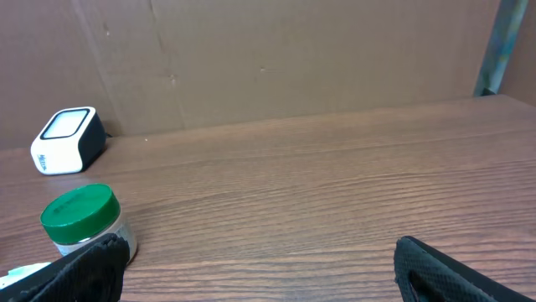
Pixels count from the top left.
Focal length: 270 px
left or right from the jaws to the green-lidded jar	left
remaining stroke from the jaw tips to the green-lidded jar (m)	0.135
